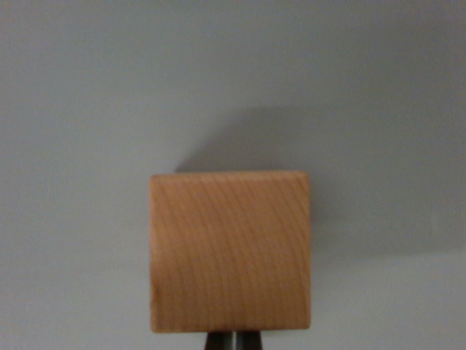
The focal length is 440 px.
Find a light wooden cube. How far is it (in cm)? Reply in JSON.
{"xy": [230, 232], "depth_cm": 12.1}
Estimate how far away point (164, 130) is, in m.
0.163
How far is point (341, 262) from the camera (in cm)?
16.6
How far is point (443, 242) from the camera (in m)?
0.167
